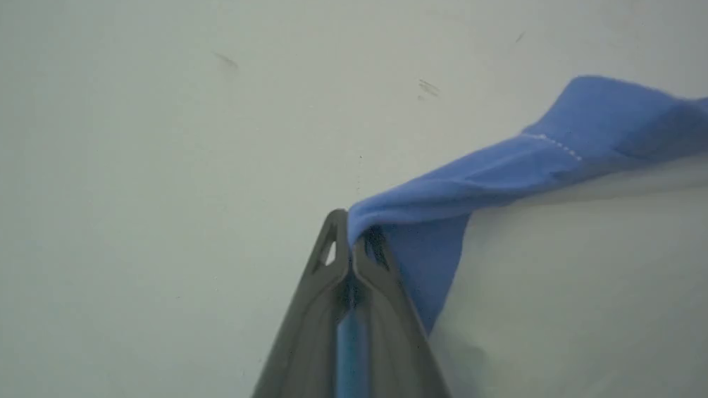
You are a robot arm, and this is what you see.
What's the depth to the surface at (x=132, y=53)?
Answer: 20.1 centimetres
depth from camera for the surface at (x=165, y=364)
Answer: 25.6 centimetres
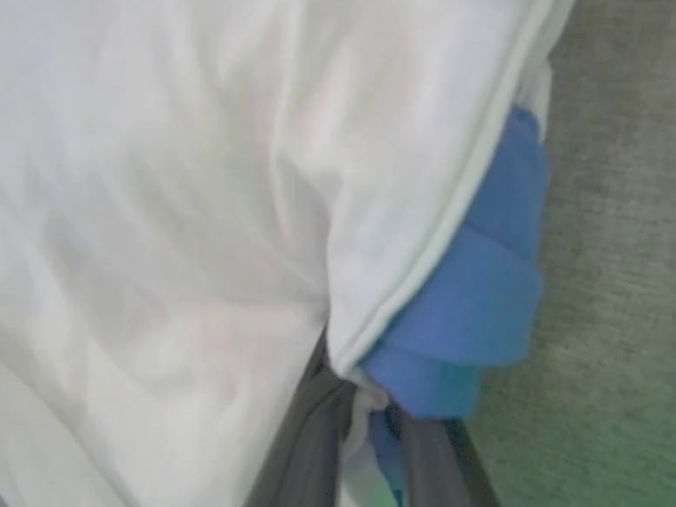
What's the depth to the surface at (x=134, y=335)?
Answer: 13.0 centimetres
depth from camera for the surface at (x=35, y=400)
Answer: 14.1 centimetres
